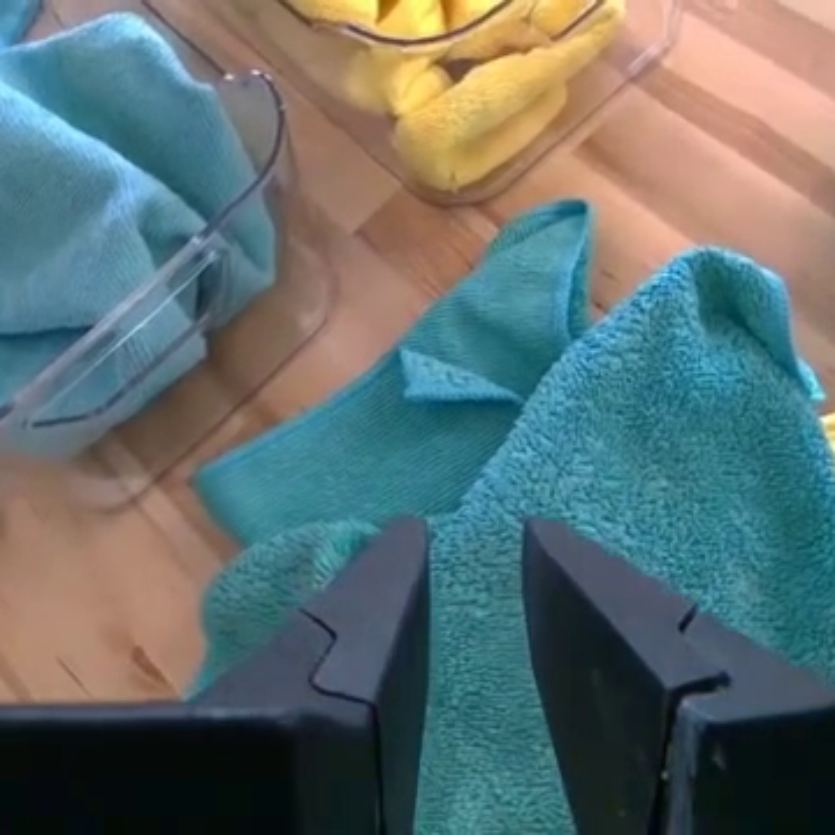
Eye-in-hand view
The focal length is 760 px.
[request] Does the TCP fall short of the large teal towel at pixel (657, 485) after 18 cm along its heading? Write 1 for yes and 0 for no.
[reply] 0
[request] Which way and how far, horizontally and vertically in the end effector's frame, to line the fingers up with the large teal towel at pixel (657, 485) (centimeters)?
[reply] 7 cm to the right / 5 cm down
